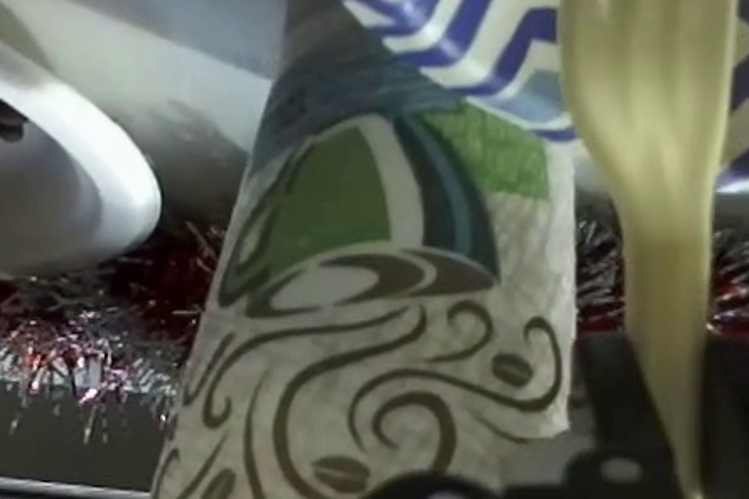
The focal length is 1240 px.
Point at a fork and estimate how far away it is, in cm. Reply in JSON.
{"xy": [646, 9], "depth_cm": 15.8}
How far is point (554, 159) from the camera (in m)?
0.233
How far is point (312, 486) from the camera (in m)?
0.191
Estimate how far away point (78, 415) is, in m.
0.551
